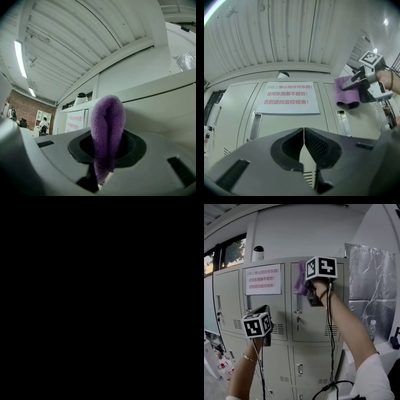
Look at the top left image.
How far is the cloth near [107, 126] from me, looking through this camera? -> 7.2 cm
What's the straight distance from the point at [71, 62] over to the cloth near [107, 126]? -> 151.5 cm
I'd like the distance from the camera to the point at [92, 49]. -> 88.2 cm
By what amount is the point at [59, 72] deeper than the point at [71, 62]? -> 28.9 cm
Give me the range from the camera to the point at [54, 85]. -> 209.4 cm
